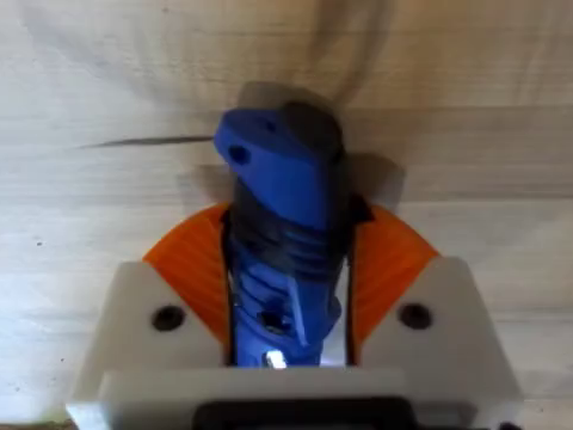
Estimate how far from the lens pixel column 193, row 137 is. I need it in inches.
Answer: 6.4 inches.
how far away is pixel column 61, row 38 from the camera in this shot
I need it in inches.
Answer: 5.4 inches.
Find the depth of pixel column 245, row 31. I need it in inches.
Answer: 5.3 inches.
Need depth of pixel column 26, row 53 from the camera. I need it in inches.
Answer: 5.5 inches.
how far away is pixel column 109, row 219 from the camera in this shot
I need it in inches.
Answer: 7.4 inches.
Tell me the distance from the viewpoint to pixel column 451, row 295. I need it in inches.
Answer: 4.8 inches.
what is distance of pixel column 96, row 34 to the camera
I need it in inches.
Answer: 5.4 inches.
